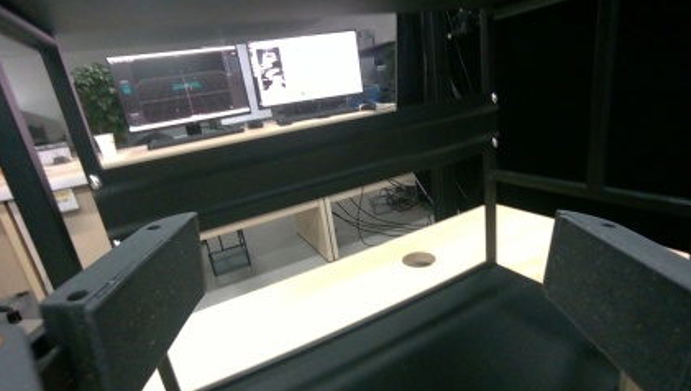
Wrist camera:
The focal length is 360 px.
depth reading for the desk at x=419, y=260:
43 centimetres
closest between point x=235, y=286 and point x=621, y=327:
point x=621, y=327
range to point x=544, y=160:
125 centimetres
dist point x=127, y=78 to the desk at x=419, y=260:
197 centimetres
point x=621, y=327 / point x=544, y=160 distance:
135 centimetres
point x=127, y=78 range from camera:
183 centimetres
